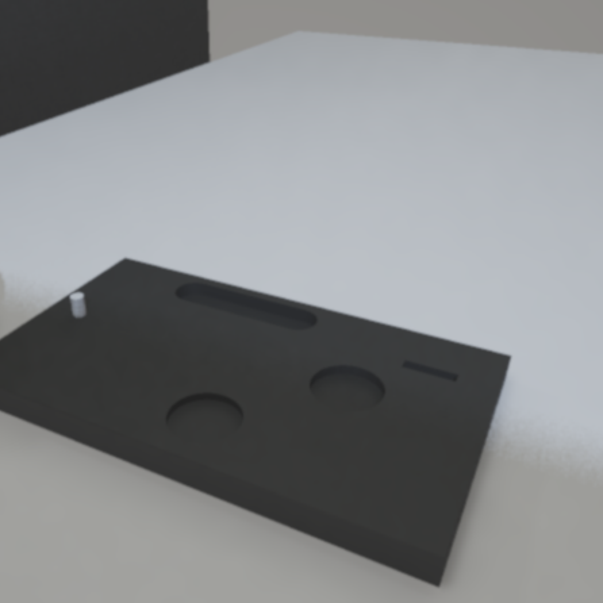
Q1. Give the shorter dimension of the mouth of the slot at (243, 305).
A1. around 18 millimetres

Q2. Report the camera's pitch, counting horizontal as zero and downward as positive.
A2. around 30°

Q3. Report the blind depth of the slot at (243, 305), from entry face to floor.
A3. around 7 millimetres

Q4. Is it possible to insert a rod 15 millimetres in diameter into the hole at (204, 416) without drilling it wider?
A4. yes

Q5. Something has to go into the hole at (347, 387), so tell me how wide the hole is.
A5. around 28 millimetres

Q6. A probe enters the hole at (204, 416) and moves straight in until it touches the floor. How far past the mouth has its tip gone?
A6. around 3 millimetres

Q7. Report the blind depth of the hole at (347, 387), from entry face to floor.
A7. around 4 millimetres

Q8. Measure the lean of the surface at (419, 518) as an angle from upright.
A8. around 90°

